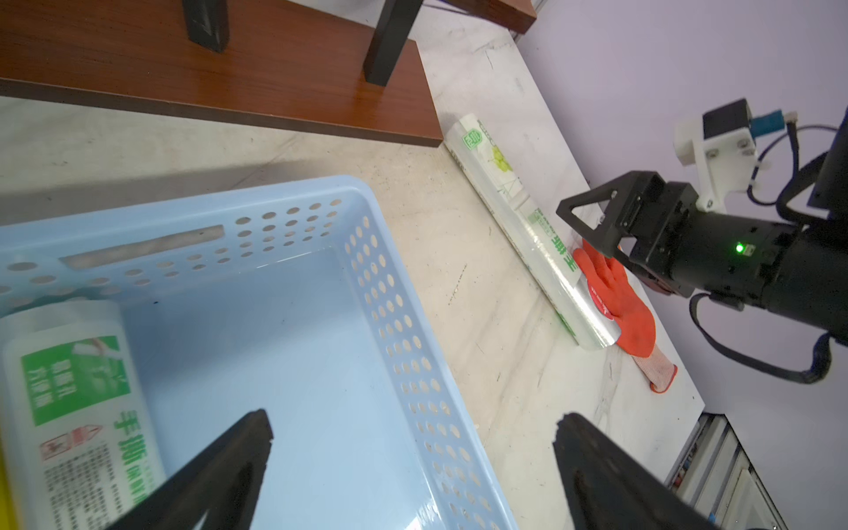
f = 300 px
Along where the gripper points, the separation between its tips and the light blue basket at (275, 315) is 5.0 inches.
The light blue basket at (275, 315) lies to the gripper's left.
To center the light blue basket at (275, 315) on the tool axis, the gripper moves 4.4 inches to the left and 2.1 inches down.
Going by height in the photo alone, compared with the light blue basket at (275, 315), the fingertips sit lower.
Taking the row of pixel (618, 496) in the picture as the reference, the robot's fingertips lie above it.
